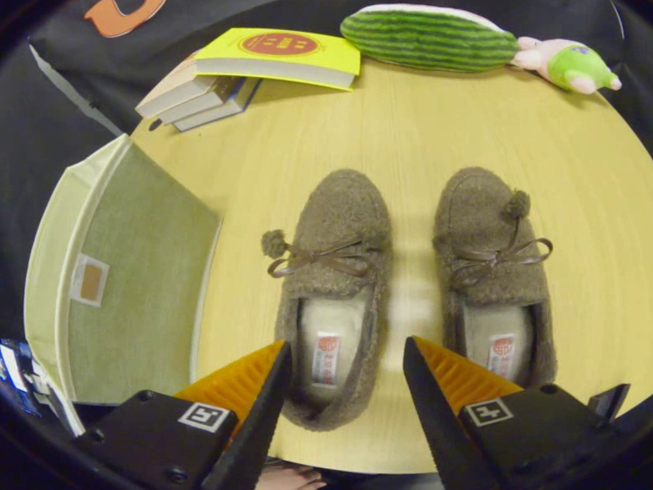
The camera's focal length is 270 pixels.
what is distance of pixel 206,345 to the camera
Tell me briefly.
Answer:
The depth is 24.7 cm.
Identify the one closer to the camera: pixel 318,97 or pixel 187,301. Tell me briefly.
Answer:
Looks like pixel 187,301.
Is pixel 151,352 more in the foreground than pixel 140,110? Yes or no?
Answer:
Yes
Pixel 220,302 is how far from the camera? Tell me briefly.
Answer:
It's 26.3 cm away.
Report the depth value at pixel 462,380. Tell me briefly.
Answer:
Its depth is about 9.1 cm.
